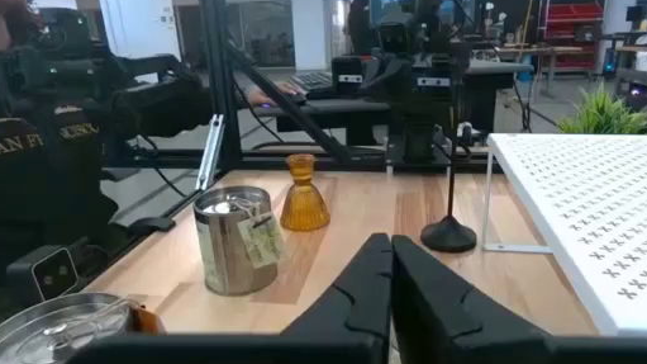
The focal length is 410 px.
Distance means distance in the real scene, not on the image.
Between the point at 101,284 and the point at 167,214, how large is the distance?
0.568 feet

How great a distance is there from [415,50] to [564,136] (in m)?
0.22

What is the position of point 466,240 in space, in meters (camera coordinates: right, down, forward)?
(0.171, 0.069, 0.482)

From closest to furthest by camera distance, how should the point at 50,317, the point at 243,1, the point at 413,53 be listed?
the point at 50,317 → the point at 413,53 → the point at 243,1

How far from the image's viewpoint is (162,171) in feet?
2.67

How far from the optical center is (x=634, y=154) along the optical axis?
1.140 ft

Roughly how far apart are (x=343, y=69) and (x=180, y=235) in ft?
1.09

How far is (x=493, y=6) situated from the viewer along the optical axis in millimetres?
3700

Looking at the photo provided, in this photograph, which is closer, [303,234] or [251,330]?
[251,330]

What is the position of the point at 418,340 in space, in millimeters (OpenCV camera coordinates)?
(17, 29, 74)

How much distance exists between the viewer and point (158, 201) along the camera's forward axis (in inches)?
26.47

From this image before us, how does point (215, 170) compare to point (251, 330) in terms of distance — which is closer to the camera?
point (251, 330)

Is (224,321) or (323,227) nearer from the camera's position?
(224,321)

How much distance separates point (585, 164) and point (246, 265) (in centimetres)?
31.6

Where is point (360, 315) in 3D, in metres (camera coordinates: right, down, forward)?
(0.006, 0.021, 0.064)

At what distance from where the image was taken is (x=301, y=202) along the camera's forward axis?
1.808 ft

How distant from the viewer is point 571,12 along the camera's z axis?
3.63 meters

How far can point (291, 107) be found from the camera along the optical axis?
745 millimetres

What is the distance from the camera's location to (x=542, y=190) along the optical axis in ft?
0.91

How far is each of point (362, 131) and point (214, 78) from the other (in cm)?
46.5

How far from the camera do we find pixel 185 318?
0.39 metres

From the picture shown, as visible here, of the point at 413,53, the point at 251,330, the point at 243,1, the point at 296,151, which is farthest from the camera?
the point at 243,1

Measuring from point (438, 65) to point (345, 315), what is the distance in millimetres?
514
